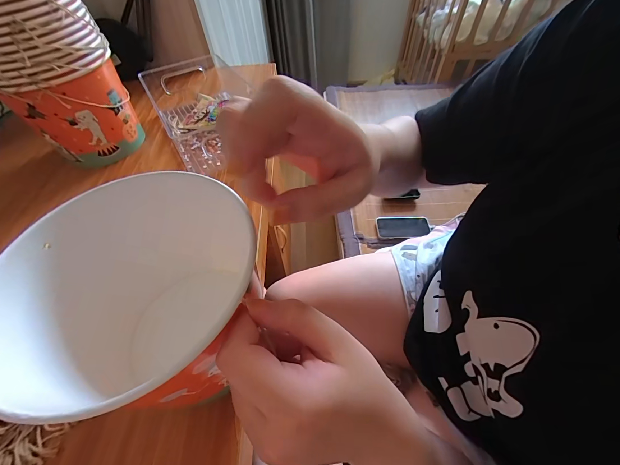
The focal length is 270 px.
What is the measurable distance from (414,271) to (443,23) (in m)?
1.36

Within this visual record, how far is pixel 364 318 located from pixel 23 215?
21.83 inches

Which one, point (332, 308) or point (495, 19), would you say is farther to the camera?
point (495, 19)

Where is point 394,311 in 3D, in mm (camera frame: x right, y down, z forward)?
(147, 138, 472)

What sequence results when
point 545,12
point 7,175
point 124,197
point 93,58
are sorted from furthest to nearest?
point 545,12 → point 7,175 → point 93,58 → point 124,197

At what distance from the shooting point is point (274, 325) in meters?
0.16

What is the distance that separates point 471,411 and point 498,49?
58.91 inches

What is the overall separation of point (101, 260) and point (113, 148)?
309 mm

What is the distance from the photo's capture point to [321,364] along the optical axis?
6.06 inches

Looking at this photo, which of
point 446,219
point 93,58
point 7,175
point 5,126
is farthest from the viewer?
point 446,219

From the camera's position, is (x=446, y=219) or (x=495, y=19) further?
(x=495, y=19)

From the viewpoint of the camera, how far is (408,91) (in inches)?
48.13

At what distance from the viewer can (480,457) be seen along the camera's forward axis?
332 mm

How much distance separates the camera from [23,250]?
18.7 centimetres

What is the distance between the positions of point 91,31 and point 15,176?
278 mm

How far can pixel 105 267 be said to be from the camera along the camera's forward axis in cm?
22.2

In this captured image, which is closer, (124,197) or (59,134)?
(124,197)

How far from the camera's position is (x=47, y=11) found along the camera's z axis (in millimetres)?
311

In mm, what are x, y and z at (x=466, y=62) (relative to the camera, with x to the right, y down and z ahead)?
(722, -782, 1253)

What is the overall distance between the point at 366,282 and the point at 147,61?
0.70m

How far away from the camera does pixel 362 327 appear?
46.6 centimetres

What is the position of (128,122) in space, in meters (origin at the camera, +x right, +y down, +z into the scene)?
(-0.298, -0.180, 0.447)

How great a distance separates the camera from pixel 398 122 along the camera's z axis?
0.36 meters
